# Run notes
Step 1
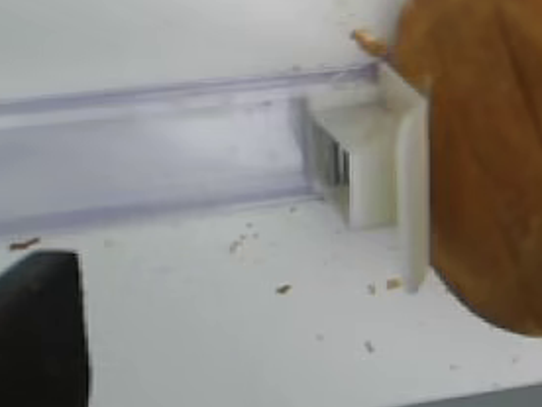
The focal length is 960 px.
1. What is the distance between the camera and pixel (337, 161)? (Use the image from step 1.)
22.2 cm
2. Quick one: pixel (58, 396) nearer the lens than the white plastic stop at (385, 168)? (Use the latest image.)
yes
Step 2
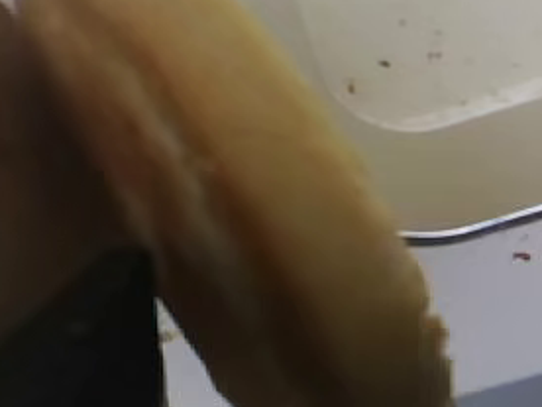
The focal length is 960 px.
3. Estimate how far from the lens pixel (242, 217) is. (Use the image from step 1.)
25.6 cm
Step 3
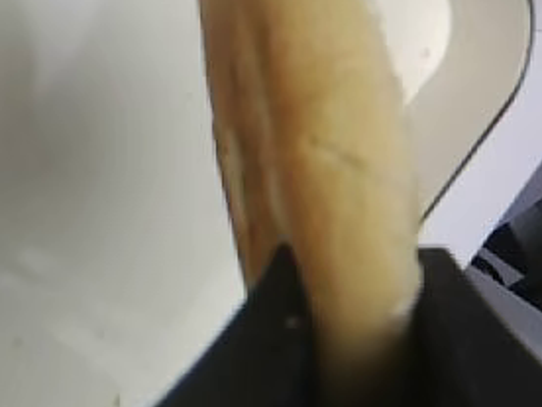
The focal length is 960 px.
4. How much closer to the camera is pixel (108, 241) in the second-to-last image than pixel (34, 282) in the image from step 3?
8.9 cm
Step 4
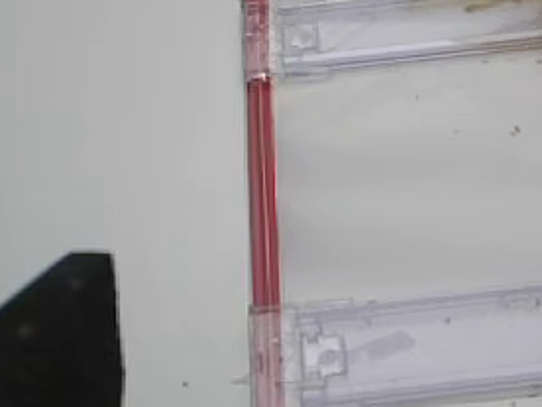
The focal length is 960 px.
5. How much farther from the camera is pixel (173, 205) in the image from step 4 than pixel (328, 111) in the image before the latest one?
27.9 cm
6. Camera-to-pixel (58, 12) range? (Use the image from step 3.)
20.7 cm
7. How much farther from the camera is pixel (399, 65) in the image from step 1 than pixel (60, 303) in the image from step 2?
12.2 cm
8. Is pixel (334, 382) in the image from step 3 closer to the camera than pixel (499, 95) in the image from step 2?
yes
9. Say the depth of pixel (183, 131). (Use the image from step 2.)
10.3 cm
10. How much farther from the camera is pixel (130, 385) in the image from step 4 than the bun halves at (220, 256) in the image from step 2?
24.1 cm
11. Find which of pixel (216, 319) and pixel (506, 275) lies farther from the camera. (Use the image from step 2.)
pixel (506, 275)
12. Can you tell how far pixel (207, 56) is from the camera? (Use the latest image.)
40.6 cm
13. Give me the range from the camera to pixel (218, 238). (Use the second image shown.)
10.5 cm
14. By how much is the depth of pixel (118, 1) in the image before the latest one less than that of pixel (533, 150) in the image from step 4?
14.9 cm
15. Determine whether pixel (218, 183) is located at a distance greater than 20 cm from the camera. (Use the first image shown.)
yes
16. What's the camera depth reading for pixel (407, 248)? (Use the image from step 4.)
35.4 cm
